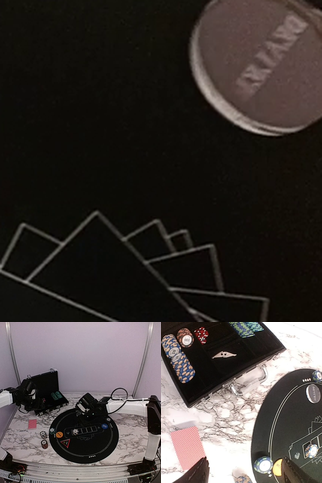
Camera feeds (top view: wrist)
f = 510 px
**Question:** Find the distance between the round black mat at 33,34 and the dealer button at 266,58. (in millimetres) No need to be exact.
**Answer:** 88 mm

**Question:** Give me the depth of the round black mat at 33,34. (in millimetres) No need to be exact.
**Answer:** 186 mm

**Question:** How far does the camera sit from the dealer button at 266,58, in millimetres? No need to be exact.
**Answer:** 193 mm

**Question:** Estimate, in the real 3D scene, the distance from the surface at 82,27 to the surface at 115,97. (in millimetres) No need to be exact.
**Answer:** 31 mm

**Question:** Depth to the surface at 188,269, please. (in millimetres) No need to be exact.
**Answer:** 178 mm

